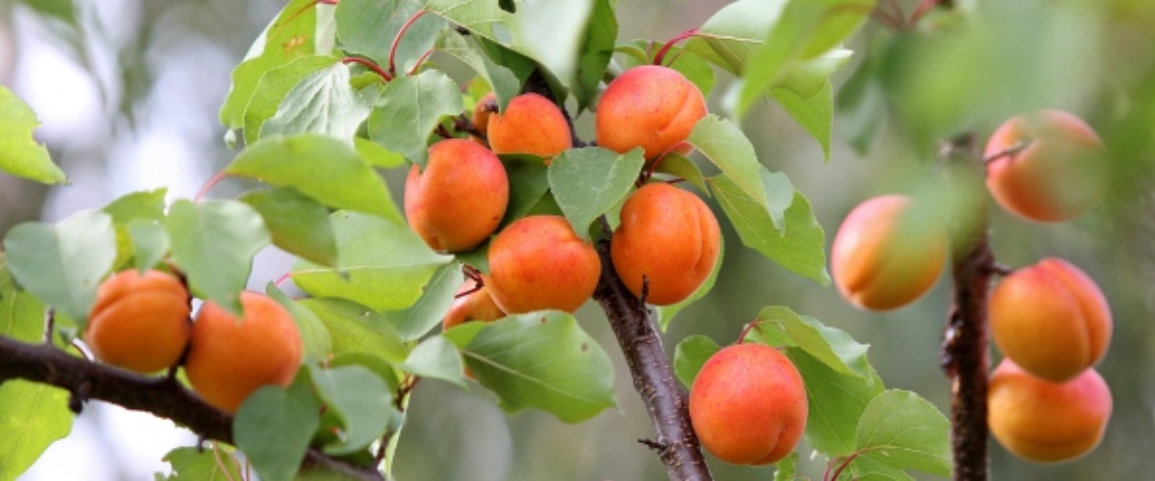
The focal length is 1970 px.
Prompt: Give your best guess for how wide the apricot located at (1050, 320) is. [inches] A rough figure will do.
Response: That'd be about 2 in.

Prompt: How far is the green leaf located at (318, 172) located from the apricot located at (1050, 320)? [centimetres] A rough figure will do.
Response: Best guess: 29 cm.

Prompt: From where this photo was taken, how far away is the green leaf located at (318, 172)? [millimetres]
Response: The depth is 777 mm.

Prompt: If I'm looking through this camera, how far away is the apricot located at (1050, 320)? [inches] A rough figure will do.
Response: 28 in, roughly.

